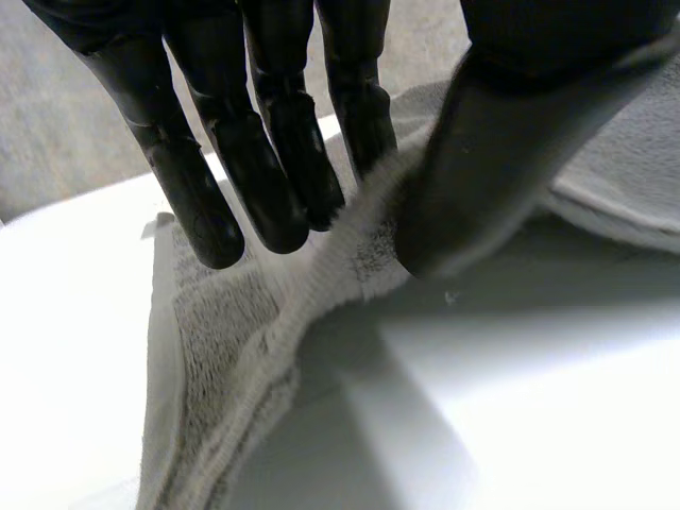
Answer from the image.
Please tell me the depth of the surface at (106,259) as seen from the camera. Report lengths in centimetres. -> 39.0 centimetres
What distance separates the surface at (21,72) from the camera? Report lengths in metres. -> 0.517 metres
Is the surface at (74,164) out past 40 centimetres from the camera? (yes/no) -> yes
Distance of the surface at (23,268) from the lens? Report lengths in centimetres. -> 41.6 centimetres
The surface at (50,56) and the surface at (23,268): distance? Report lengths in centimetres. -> 28.6 centimetres
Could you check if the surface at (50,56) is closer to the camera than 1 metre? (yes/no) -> yes
